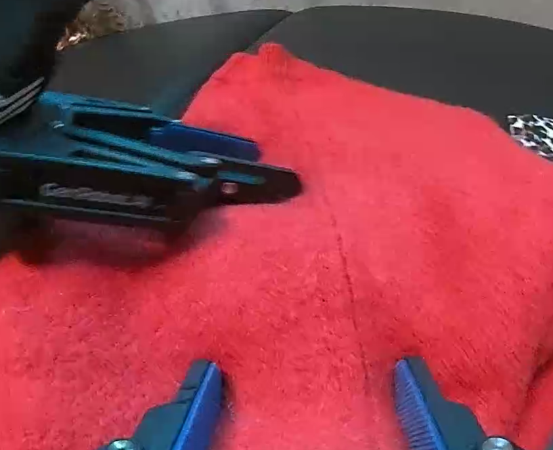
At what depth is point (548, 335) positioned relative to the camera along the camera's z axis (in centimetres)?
11.7

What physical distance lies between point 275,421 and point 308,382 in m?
0.014

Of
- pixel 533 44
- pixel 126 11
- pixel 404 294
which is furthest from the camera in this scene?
pixel 126 11

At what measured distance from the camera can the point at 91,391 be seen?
106mm

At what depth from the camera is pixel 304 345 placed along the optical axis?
0.114 metres

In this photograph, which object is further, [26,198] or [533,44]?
[533,44]

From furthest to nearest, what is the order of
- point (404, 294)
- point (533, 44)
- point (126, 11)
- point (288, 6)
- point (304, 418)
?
1. point (126, 11)
2. point (288, 6)
3. point (533, 44)
4. point (404, 294)
5. point (304, 418)

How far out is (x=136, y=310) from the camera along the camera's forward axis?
0.126m

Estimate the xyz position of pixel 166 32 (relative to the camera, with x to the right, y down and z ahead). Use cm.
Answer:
(-16.2, -28.0, 54.7)

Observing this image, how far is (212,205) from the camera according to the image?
0.154 m

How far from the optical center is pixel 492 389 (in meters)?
0.104

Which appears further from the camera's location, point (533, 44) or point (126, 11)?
point (126, 11)

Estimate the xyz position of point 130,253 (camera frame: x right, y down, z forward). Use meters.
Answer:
(-0.051, 0.010, 0.140)

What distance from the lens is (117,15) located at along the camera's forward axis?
689mm

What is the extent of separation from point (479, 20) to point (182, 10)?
0.486 metres

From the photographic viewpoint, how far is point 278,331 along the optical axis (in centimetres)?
11.8

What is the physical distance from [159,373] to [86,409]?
2.5 centimetres

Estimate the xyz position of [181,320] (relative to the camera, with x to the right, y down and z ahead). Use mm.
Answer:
(-29, 29, 124)

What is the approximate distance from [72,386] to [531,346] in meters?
0.142

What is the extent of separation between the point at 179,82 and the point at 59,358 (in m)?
0.351

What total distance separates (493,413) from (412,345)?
3.3cm

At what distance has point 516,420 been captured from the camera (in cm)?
10.3

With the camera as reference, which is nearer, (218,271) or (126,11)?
(218,271)
